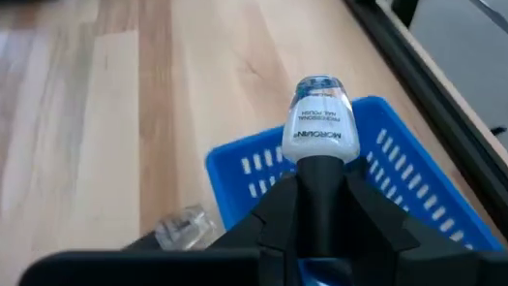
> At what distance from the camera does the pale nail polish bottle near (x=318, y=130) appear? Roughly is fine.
10 cm.
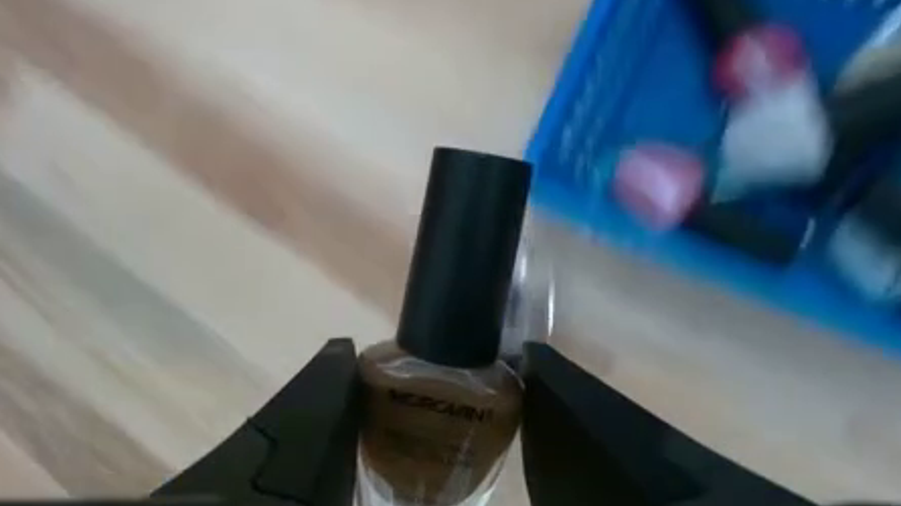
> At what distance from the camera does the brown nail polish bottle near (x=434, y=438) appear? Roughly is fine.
9 cm.
